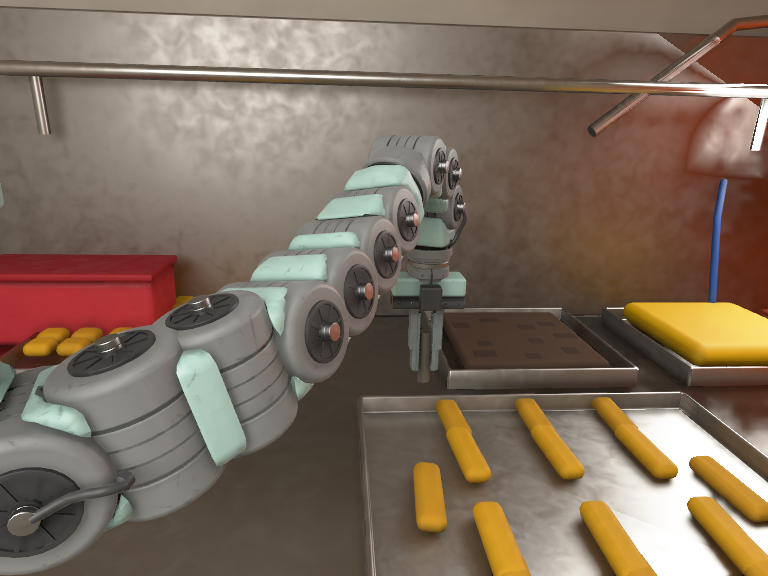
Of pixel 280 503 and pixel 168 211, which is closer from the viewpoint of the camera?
pixel 280 503

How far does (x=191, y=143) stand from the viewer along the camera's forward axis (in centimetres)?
191.1

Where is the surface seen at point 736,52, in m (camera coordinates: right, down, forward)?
(1.288, -0.861, 1.960)

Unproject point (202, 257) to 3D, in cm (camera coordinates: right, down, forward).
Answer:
(-68.7, -11.5, 202.9)

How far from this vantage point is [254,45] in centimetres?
183.6

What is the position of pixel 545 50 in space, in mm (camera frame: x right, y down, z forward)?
(575, -846, 1910)

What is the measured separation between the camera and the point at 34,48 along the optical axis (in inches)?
70.48

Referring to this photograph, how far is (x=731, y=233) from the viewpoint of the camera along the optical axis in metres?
2.157

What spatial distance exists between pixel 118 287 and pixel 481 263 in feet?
4.246

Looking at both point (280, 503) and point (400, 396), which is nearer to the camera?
point (280, 503)

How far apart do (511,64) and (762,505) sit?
5.036 ft

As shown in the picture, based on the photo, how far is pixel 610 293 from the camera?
219.3cm

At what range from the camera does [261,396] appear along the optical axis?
1.262 ft

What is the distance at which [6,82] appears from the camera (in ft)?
5.948

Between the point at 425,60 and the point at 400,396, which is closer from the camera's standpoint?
the point at 400,396

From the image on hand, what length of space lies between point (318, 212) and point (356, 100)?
425 millimetres

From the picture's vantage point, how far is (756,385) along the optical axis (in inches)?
61.25

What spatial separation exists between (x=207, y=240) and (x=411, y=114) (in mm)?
887

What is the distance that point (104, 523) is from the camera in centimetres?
32.7

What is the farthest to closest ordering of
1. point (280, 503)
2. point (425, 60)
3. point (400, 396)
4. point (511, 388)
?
point (425, 60)
point (511, 388)
point (400, 396)
point (280, 503)

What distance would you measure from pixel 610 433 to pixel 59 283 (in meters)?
1.625

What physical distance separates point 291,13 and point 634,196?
1474 mm

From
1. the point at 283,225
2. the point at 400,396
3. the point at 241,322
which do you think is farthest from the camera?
the point at 283,225
